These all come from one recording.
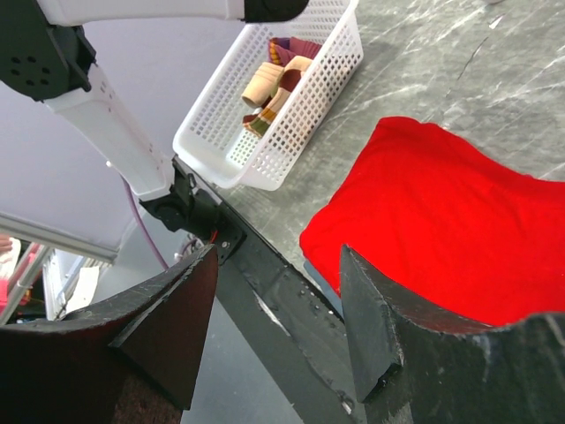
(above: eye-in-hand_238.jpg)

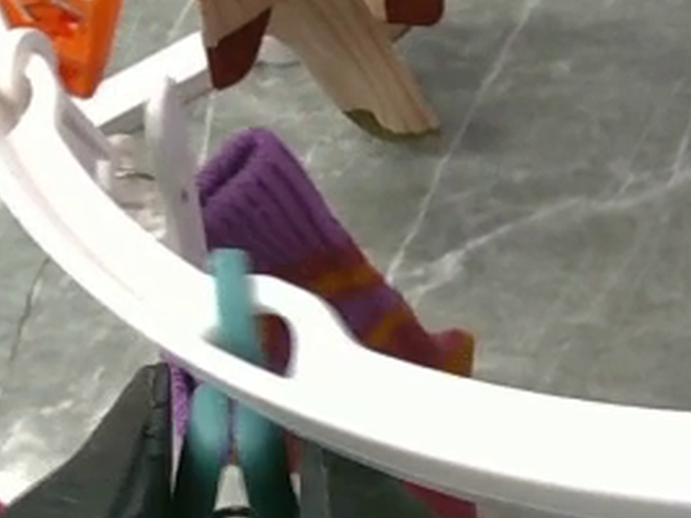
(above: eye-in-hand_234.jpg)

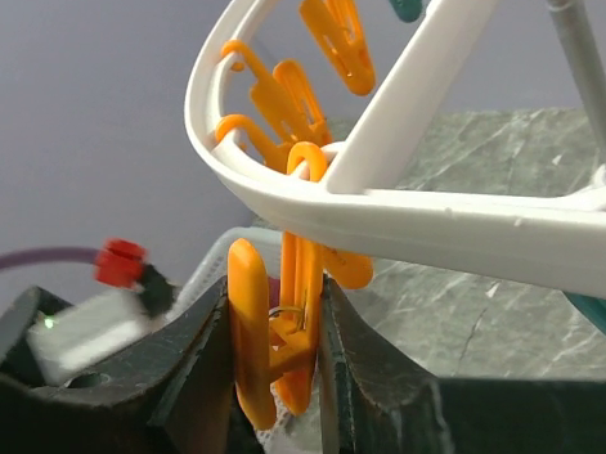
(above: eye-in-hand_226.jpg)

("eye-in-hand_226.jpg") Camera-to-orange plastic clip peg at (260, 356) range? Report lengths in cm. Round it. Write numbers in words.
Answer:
thirteen centimetres
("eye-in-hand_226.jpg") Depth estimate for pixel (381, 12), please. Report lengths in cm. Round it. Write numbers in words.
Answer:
seventy-four centimetres
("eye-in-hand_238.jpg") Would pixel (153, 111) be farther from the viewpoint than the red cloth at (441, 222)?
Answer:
yes
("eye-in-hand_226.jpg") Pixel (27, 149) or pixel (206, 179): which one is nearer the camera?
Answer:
pixel (27, 149)
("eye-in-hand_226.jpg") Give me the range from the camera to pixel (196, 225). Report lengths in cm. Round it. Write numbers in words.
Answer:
ninety-five centimetres
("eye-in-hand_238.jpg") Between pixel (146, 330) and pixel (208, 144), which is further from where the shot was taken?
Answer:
pixel (208, 144)
